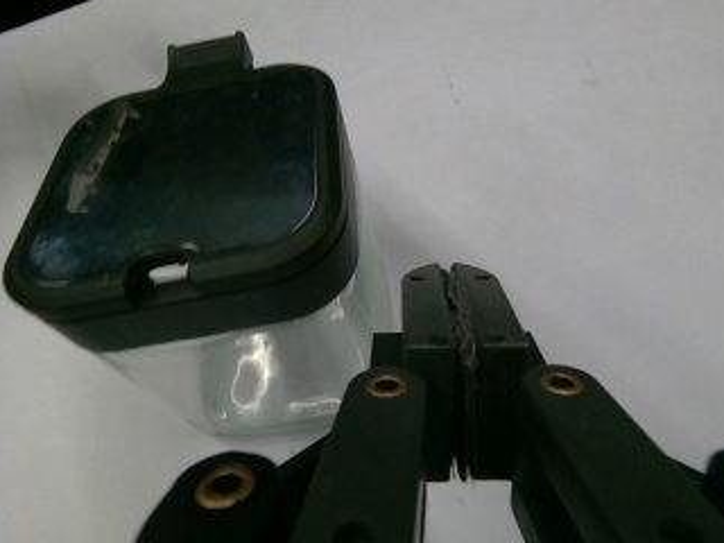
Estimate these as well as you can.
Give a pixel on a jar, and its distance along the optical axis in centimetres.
(197, 281), 9.5 centimeters
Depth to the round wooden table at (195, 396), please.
I can't spot any round wooden table.
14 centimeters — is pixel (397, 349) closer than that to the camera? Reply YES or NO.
YES
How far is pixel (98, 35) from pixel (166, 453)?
About 34.2 centimeters
